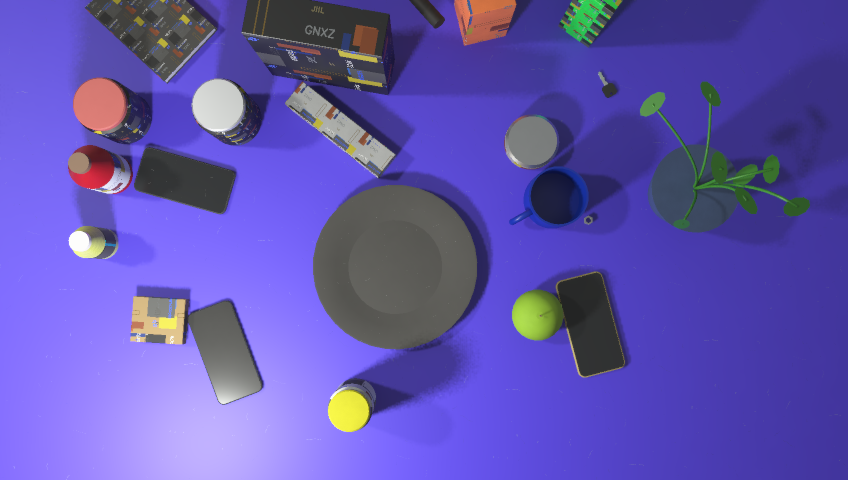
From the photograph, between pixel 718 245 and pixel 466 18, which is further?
pixel 718 245

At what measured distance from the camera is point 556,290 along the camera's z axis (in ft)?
5.480

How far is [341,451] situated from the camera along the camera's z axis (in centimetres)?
166.5

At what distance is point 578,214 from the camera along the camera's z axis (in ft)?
5.318

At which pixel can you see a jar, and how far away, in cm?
[112, 110], 153.6 cm

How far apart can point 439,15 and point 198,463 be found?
794 millimetres

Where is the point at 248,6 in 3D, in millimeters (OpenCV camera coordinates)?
(-233, -310, 1391)

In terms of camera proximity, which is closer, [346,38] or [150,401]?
[346,38]

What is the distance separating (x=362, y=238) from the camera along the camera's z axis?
167.3cm

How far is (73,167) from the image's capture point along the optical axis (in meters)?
1.509

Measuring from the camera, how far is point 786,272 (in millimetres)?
1678

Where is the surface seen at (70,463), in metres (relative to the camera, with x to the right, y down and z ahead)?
(-0.560, 0.354, 1.663)

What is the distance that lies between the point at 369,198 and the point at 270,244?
0.576ft

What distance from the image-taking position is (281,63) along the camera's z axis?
156.6 cm

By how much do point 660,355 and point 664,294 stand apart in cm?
9.7

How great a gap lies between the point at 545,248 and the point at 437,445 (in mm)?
358

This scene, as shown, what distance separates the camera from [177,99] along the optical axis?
168.3 cm
